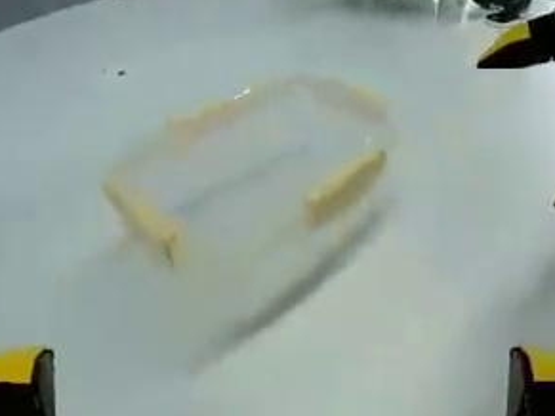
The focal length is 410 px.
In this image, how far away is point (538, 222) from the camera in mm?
266

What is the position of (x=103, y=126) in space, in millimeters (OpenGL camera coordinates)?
(-177, 78, -378)

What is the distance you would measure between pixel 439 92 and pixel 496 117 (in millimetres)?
75

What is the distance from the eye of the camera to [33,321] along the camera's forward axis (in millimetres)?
210

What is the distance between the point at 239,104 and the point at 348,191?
11.4cm

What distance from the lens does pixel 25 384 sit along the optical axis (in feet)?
0.269

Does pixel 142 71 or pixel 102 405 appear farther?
pixel 142 71

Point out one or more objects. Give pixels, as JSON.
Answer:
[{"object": "clear plastic food container", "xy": [248, 172]}]

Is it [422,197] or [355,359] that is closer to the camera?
[355,359]

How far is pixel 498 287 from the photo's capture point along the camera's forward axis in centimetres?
22.6

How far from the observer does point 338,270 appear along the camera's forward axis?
0.244 metres

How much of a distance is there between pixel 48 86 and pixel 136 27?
24.6 centimetres

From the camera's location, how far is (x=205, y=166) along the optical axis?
32.5 centimetres

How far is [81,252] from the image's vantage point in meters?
0.254

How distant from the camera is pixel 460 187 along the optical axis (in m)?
0.299

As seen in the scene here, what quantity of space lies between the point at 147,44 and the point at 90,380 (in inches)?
20.48

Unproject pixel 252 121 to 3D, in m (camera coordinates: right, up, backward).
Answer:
(-0.024, 0.082, -0.376)

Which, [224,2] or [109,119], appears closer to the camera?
[109,119]
